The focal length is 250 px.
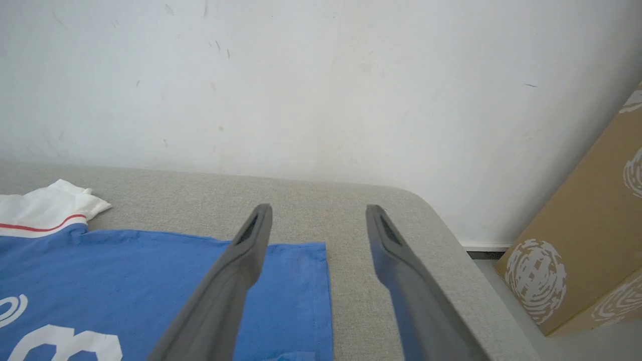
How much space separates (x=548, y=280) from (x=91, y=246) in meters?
0.989

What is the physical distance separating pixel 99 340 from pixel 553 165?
982 mm

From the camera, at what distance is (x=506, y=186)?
0.702m

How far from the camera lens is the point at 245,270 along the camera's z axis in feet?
0.272

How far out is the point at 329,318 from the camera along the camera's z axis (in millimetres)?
253

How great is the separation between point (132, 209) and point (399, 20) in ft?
1.769

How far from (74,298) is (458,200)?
0.808m

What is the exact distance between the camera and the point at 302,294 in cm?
27.1

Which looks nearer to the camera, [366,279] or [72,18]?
[366,279]

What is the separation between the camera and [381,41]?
46.7 centimetres

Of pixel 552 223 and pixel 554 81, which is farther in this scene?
pixel 552 223

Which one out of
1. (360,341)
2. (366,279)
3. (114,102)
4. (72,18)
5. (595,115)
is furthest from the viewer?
(595,115)

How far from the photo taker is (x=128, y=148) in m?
0.552

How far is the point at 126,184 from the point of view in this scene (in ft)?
1.288

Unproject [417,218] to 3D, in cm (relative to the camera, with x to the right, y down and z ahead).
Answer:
(17.4, 6.8, 44.0)

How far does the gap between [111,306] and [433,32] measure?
2.054 ft

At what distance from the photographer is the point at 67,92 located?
18.58 inches

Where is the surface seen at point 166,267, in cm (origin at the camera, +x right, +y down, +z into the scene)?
(-16.7, 9.6, 26.8)

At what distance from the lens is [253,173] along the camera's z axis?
61.2cm

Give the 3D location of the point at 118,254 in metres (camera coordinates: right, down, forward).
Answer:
(-0.225, 0.084, 0.271)

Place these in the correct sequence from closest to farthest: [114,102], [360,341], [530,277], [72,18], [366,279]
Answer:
[360,341] < [366,279] < [72,18] < [114,102] < [530,277]

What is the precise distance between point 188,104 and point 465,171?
2.274 ft

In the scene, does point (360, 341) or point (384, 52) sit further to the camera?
point (384, 52)
